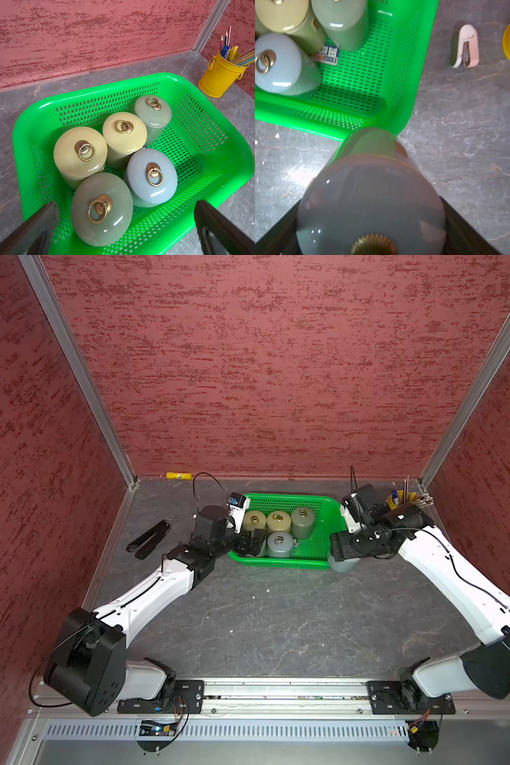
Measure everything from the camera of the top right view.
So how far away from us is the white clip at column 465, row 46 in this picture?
26.3 centimeters.

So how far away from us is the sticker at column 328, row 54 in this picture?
29.1 centimeters.

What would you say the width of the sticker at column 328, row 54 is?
4.2 centimeters.

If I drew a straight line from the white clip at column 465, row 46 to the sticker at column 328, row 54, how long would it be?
26.2 centimeters.

